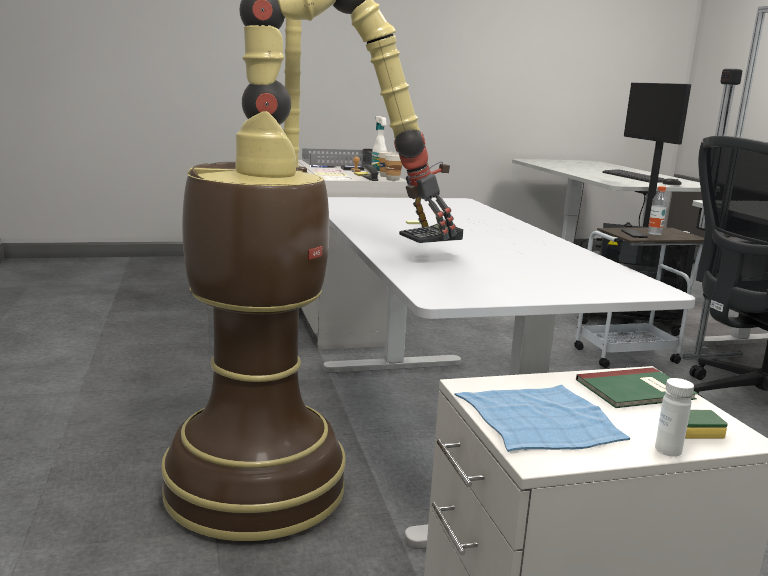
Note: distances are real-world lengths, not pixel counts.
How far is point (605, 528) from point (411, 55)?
13.914 ft

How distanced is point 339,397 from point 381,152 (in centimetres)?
121.4

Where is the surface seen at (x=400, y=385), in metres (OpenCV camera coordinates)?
(0.070, 0.413, 3.013)

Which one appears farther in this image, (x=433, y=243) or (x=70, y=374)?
(x=70, y=374)

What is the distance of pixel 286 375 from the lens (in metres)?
2.000

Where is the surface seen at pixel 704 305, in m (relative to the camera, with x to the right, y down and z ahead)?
(1.548, 0.085, 3.436)

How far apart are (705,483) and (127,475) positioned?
169.5 centimetres

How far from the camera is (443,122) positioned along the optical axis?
5.175m

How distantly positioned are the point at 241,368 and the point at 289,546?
50.2cm

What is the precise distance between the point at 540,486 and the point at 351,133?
4100mm

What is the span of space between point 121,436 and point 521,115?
3.888 meters

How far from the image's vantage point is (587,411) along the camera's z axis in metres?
1.450

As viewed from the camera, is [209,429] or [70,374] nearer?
[209,429]

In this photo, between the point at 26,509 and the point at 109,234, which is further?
the point at 109,234

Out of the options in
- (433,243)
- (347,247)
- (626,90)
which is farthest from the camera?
(626,90)

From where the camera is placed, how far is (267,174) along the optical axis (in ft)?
6.013

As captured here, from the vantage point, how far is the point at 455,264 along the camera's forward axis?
2029 mm

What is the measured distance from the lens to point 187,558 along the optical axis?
6.138ft

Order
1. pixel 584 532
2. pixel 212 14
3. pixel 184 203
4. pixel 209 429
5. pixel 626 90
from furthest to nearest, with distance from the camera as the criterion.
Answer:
pixel 626 90 > pixel 212 14 > pixel 209 429 > pixel 184 203 > pixel 584 532

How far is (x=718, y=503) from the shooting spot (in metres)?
1.333

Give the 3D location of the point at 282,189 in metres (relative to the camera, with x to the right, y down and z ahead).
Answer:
(-0.254, -0.246, 1.776)

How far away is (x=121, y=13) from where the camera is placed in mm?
4435

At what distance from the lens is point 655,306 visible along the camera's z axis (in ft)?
5.826
